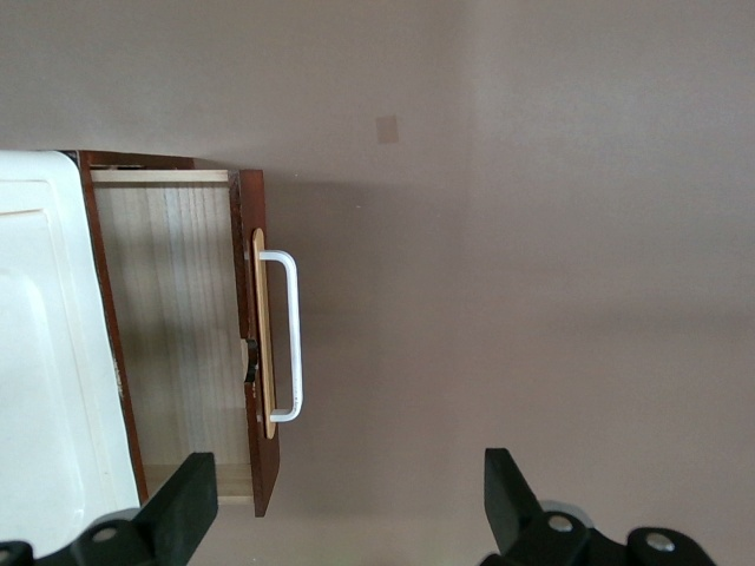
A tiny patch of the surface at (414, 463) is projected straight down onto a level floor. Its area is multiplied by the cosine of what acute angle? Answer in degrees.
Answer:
0
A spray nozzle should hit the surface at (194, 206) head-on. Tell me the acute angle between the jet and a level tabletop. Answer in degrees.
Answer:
88
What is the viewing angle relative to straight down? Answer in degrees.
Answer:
14
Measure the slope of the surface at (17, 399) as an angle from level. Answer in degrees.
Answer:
88
